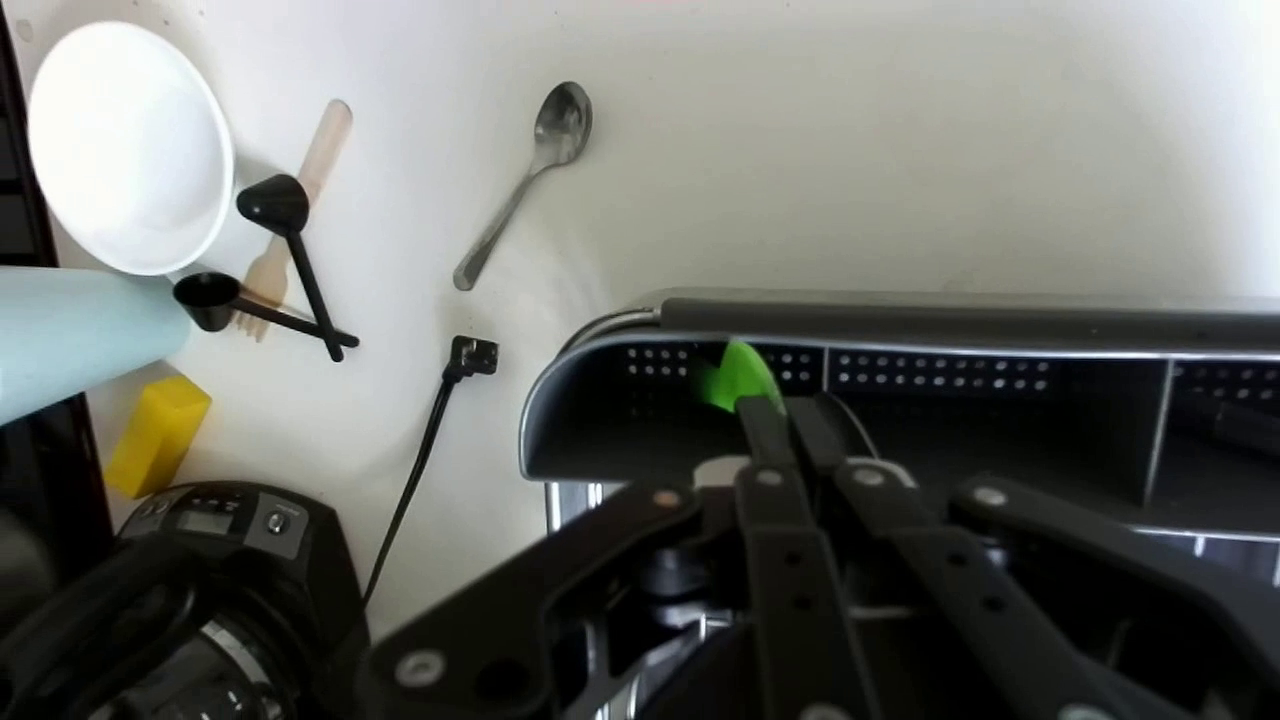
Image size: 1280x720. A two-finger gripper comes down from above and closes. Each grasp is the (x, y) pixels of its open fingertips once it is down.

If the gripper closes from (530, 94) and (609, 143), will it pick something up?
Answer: Yes

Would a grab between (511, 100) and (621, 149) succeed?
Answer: Yes

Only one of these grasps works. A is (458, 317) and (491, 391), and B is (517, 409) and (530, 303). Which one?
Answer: A

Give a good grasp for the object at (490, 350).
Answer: [[484, 313], [484, 384]]

